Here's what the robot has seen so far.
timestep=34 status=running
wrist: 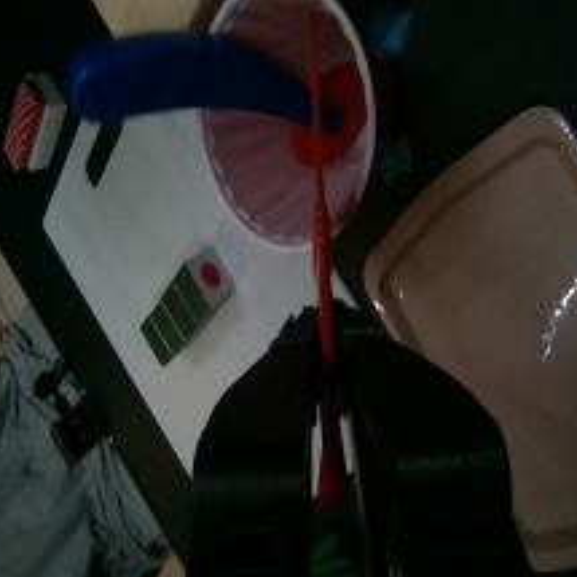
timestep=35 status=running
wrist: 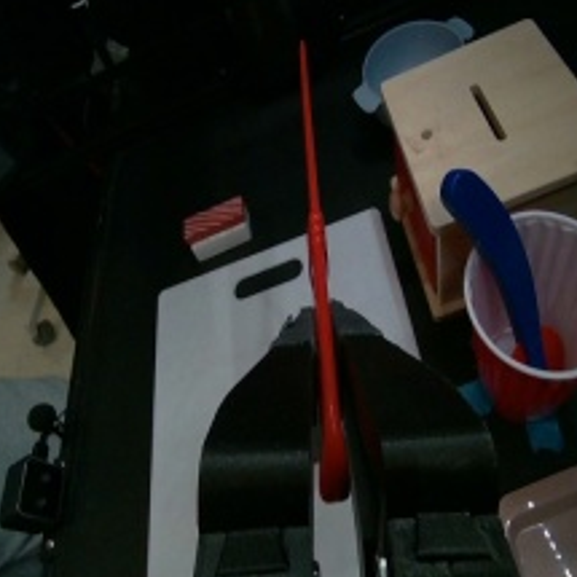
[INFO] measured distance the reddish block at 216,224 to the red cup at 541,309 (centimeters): 33.5
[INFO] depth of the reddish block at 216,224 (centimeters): 49.0
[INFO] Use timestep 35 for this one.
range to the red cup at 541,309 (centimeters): 32.9
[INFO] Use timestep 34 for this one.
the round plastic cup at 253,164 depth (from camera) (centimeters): 24.0
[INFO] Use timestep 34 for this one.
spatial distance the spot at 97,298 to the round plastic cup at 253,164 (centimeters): 30.6
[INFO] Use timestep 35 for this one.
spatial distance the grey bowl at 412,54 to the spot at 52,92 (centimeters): 63.4
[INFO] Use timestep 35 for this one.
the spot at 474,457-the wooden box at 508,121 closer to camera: spot at 474,457
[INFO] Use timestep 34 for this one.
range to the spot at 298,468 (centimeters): 7.3
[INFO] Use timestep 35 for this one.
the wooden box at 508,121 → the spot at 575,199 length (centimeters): 7.0
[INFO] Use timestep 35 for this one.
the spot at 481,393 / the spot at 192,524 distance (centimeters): 26.5
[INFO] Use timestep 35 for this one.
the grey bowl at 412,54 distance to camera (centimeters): 52.7
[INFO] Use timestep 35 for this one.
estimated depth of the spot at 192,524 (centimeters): 37.5
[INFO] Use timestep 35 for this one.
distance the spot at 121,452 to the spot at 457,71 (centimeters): 42.4
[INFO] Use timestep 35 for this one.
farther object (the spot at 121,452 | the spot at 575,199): spot at 121,452
